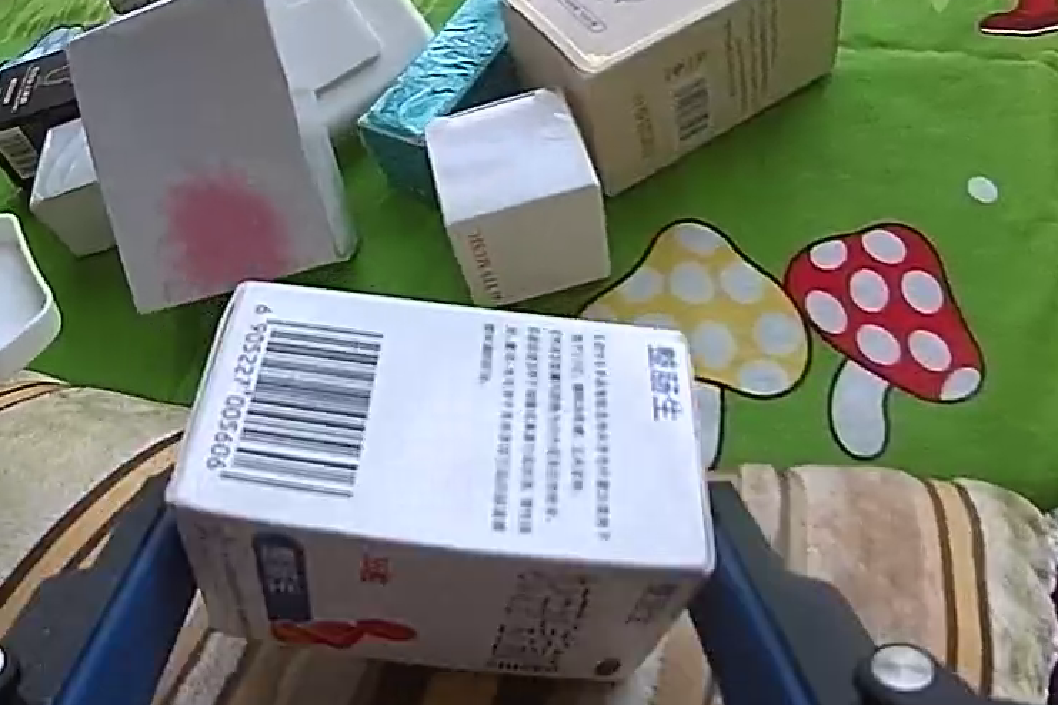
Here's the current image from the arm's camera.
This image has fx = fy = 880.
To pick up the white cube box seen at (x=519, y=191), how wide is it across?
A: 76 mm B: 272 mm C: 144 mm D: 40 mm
D: 40 mm

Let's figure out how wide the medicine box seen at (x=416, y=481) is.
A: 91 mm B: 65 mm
B: 65 mm

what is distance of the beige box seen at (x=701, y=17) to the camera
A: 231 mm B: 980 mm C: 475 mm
A: 231 mm

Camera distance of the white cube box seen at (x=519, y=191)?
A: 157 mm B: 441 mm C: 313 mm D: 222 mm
D: 222 mm

